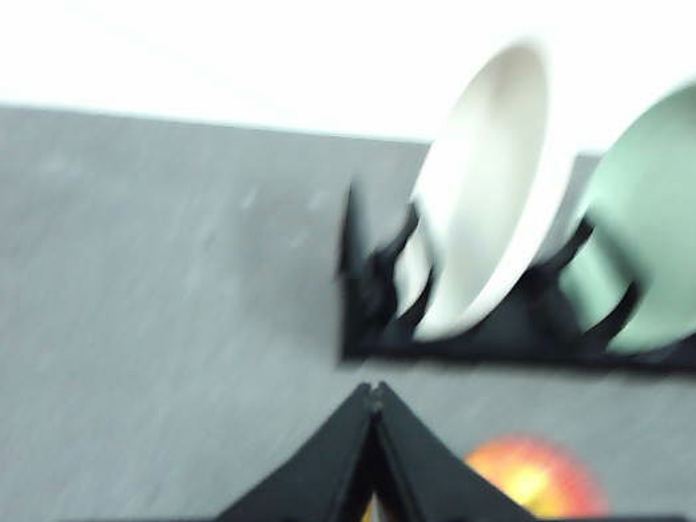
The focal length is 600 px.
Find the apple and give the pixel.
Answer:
(539, 474)

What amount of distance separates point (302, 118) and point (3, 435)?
512 mm

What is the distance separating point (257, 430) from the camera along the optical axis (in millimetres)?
357

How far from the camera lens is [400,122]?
765 millimetres

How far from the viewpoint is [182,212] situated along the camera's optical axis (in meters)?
0.561

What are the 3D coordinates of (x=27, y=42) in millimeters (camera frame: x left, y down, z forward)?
(343, -235, 675)

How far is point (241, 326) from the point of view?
0.436 meters

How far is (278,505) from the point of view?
0.267ft

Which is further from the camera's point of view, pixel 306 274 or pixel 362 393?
pixel 306 274

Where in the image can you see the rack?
[469, 339]

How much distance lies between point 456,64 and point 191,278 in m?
0.432

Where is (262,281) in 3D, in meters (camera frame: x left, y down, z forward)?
(0.068, 0.016, 0.486)

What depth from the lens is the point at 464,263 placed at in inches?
16.43

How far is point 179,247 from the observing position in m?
0.511

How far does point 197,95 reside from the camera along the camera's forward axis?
0.725 m

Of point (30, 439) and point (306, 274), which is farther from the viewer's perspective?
point (306, 274)

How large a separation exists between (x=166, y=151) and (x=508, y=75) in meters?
0.400

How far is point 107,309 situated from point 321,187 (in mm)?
271

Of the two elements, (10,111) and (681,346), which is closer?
(681,346)
